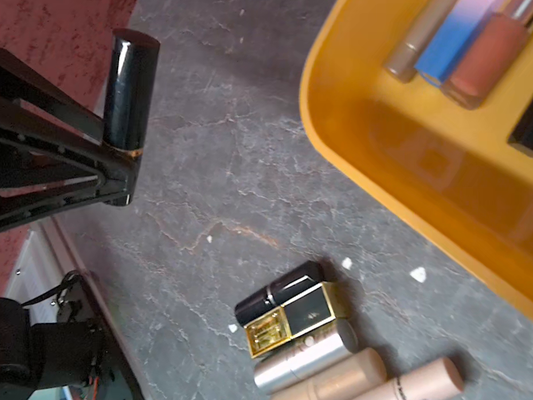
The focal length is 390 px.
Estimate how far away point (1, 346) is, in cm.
34.7
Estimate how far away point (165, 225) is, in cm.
40.8
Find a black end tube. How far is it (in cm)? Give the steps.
Position in the image: (129, 93)
Edge pixels: (105, 92), (151, 99)
Apparent span = sqrt((151 - 105)^2 + (99 - 92)^2) = 47 px
Real span: about 2.0 cm
Depth = focal length * real span / apparent span = 390 * 2.0 / 47 = 16.6 cm
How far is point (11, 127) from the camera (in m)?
0.15
